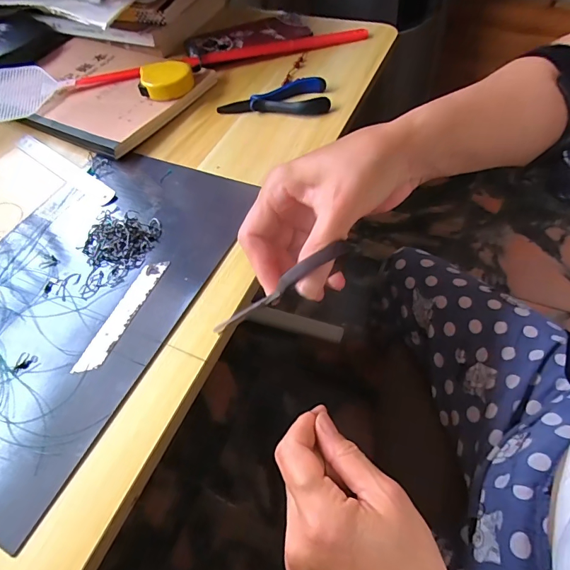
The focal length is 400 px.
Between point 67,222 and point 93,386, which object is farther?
point 67,222

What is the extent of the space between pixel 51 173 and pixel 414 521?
0.43 metres

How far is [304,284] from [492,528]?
0.34 m

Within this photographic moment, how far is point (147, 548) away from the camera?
88.8 centimetres

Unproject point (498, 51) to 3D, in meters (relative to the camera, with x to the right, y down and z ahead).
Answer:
(0.742, -0.812, 1.348)

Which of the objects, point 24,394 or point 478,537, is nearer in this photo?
point 24,394

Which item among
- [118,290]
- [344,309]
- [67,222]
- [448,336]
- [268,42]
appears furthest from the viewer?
[344,309]

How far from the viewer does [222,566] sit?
0.91 meters

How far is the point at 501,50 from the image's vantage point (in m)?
1.34

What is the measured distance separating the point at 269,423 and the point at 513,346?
702 mm

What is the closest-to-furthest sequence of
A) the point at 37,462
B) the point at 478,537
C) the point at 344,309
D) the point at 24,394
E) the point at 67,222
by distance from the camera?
1. the point at 37,462
2. the point at 24,394
3. the point at 67,222
4. the point at 478,537
5. the point at 344,309

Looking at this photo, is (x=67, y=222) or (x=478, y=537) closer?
(x=67, y=222)

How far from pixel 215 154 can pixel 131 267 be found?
0.15 metres

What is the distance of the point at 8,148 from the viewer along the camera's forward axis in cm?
43.9

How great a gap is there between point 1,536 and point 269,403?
879 mm

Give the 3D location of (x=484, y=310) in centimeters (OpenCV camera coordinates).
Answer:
(28.0, 3.5, 56.9)

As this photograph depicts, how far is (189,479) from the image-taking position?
0.99 meters

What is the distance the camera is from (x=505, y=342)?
536 mm

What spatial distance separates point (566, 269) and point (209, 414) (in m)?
1.15

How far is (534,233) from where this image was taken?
131.8 centimetres

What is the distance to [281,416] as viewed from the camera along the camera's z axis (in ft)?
3.57

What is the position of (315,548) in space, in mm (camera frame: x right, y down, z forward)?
(16, 137, 219)

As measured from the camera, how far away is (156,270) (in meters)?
0.33
